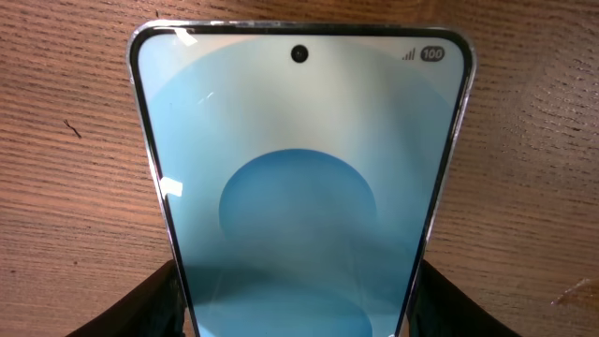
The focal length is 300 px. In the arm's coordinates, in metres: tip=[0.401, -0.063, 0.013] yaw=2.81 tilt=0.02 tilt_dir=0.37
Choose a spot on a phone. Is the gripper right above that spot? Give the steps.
Phone: pixel (300, 113)
Spot straight below the gripper: (297, 276)
Offset right in the picture ≈ 0.001 m
Offset up in the picture ≈ 0.054 m
Picture right, in the arm's axes = (cos(yaw), sin(yaw)) = (cos(2.81), sin(2.81)) = (-0.946, 0.326)
Picture up, in the arm's axes = (-sin(yaw), cos(yaw)) = (-0.326, -0.946)
Move = offset right × picture right + offset up × picture up = 0.001 × (-0.946, 0.326) + 0.054 × (-0.326, -0.946) = (-0.019, -0.051) m
Goal = tip + move = (0.401, -0.063) + (-0.019, -0.051) = (0.382, -0.114) m
Length of the move = √((-0.019)² + (-0.051)²) = 0.054 m
Lined up (within 0.02 m)? 0.054 ≥ 0.02, so no
